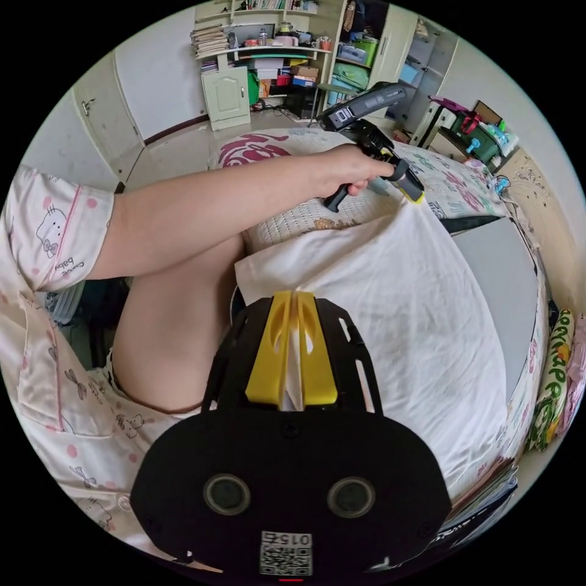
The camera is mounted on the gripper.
| distance camera to point (306, 417) | 5 cm |
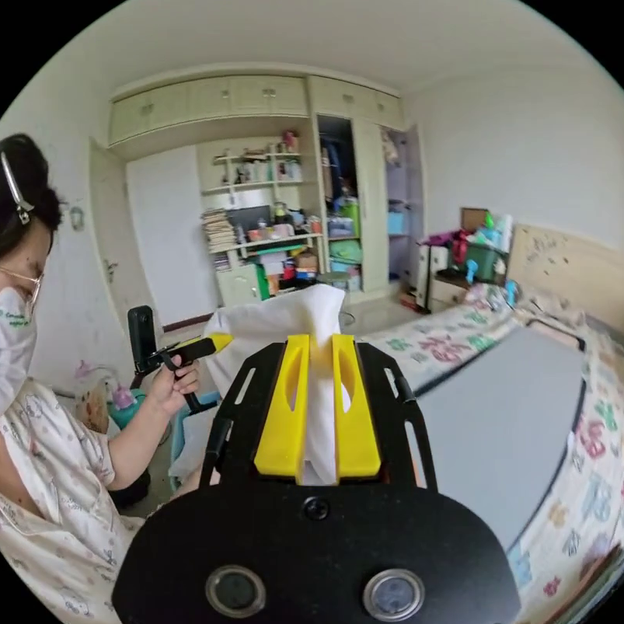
| distance camera to point (287, 285) | 306 cm |
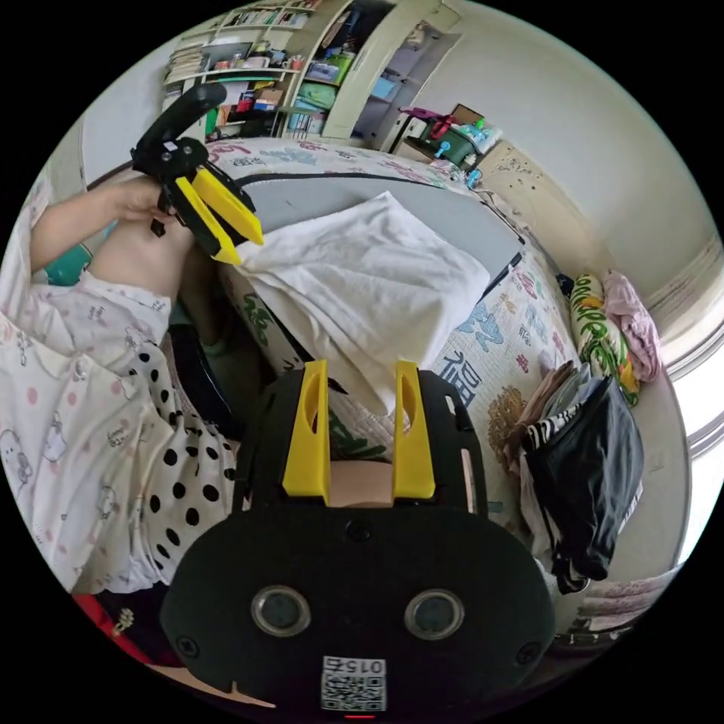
| distance camera to point (492, 494) | 31 cm |
